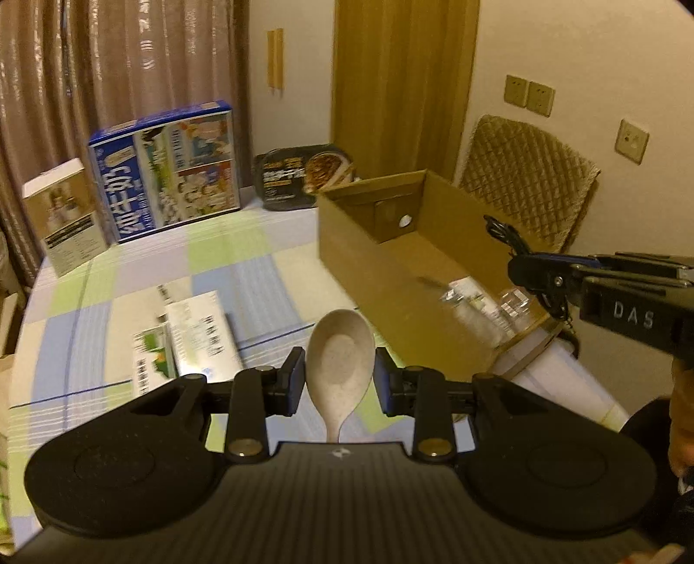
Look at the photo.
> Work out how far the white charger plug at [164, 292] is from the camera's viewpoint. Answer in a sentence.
The camera's distance to the white charger plug at [164, 292] comes out to 40.5 centimetres.
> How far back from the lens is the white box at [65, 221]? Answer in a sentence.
The camera's distance to the white box at [65, 221] comes out to 42.6 centimetres.
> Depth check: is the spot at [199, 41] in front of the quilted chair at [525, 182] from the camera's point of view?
No.
